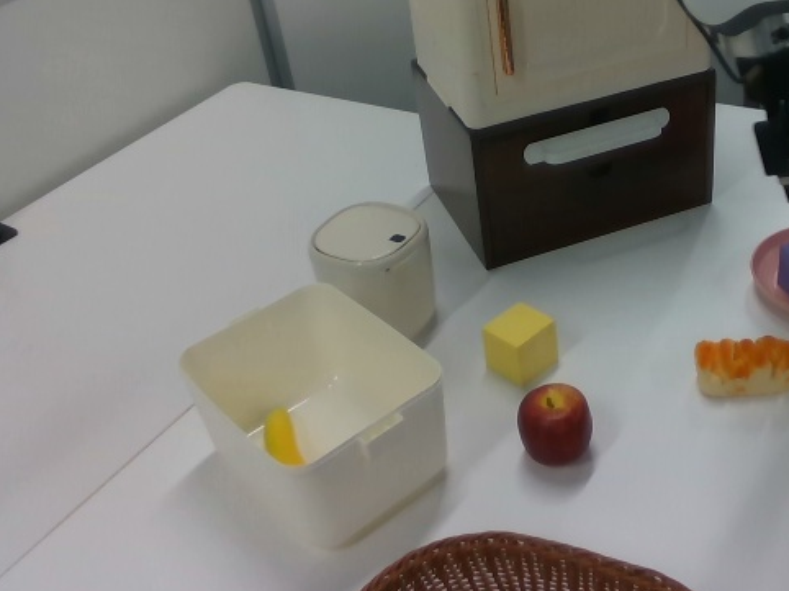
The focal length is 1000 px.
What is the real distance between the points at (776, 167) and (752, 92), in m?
0.084
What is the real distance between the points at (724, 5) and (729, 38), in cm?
15.5
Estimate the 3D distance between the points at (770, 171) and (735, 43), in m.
0.137
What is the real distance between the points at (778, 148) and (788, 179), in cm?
4.6
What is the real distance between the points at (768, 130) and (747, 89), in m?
0.059
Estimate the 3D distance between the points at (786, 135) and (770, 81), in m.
0.065
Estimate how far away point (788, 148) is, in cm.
105.0
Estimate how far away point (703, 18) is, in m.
0.908
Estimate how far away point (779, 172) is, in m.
1.034
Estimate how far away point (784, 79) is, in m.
1.027
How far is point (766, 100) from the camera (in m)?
1.042
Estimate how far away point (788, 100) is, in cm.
105.1
